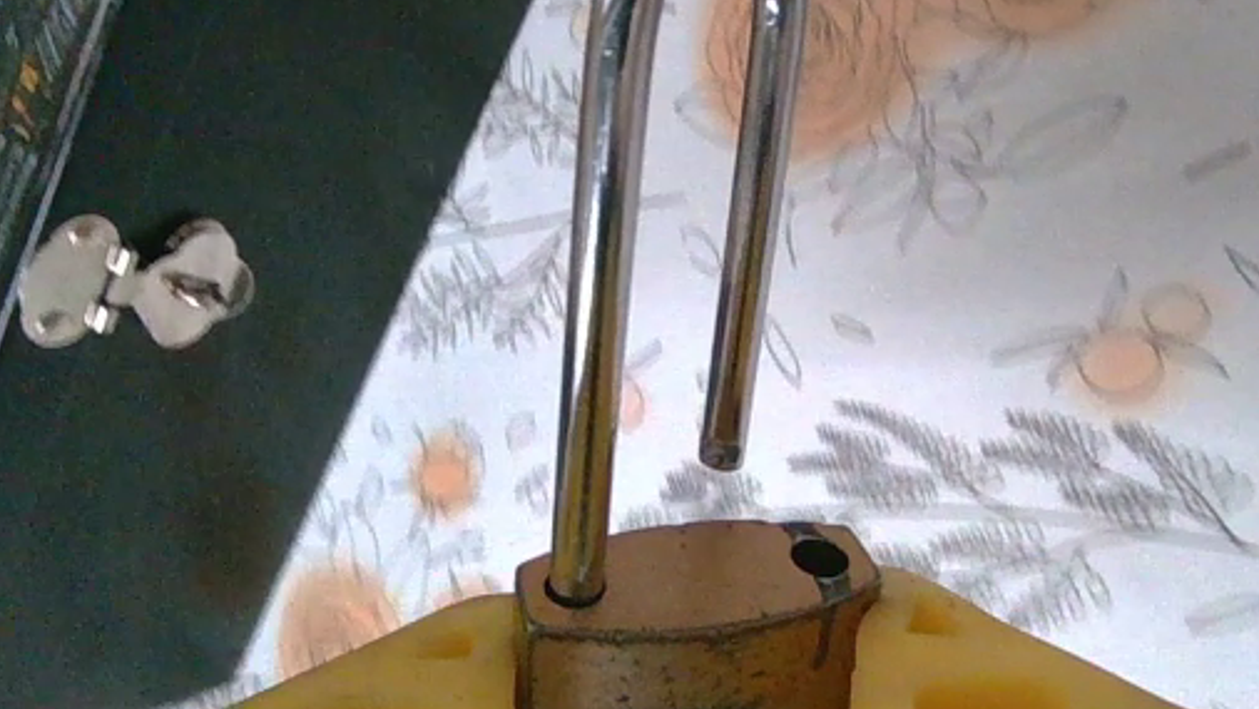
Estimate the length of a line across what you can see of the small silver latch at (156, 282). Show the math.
Real size ≈ 4.0 cm
Endpoints: (21, 280), (252, 284)
Apparent size = sqrt((252 - 21)^2 + (284 - 280)^2) = 231 px
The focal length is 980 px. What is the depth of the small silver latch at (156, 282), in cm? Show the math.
Depth = focal length * real size / apparent size = 980 * 4.0 / 231 = 17.0 cm
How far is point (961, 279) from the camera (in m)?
0.162
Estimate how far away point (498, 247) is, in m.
0.210
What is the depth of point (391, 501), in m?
0.220
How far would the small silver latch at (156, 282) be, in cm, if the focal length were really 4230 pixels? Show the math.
Depth = focal length * real size / apparent size = 4230 * 4.0 / 231 = 73.2 cm
